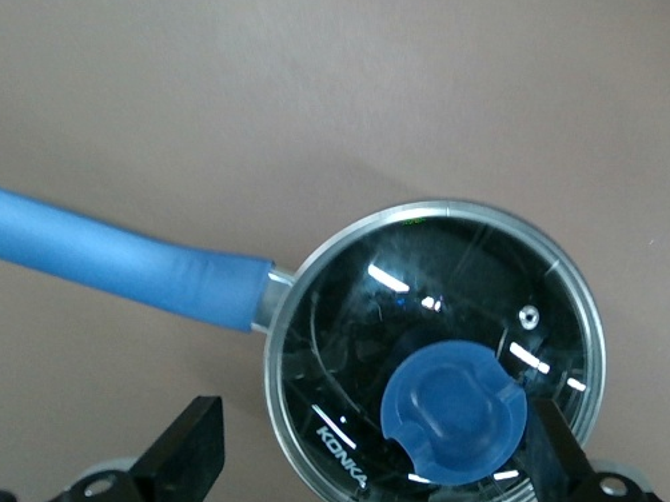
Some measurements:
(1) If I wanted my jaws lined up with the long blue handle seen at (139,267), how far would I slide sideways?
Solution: 11.5cm to the left or so.
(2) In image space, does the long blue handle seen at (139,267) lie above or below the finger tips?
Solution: In the picture, the long blue handle seen at (139,267) is above the finger tips.
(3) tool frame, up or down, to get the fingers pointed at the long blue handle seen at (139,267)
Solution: The gripper should go up.
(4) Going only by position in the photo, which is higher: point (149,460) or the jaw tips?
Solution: The jaw tips are higher in the photo.
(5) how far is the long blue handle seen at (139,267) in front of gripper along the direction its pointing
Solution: Still 7.8cm.
